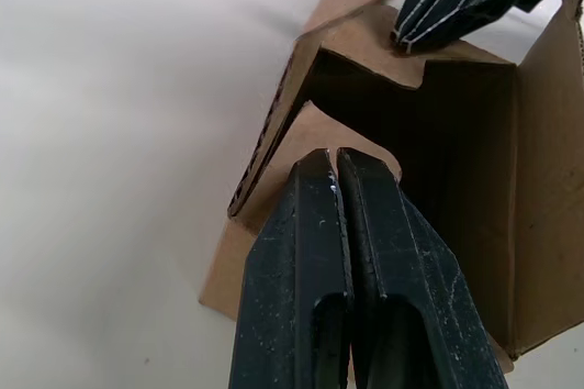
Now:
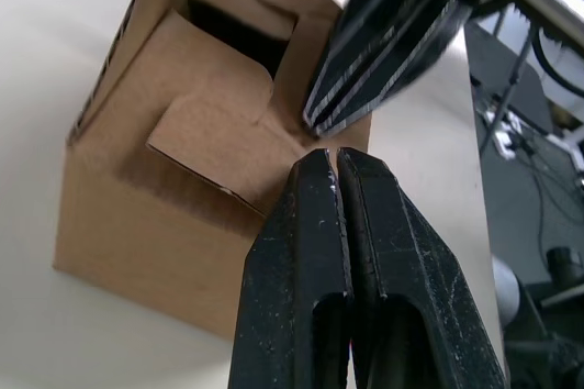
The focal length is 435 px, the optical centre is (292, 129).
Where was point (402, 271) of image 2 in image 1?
on the gripper
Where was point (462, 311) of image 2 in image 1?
on the gripper
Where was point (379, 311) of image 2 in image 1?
on the gripper
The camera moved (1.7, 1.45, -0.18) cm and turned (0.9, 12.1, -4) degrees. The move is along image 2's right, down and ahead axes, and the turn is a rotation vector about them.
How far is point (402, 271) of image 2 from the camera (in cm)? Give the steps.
In image 1: it moves with the camera, so can't triangulate
Depth ~ 5.8 cm
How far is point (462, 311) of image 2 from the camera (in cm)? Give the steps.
In image 1: it moves with the camera, so can't triangulate
Depth ~ 5.7 cm
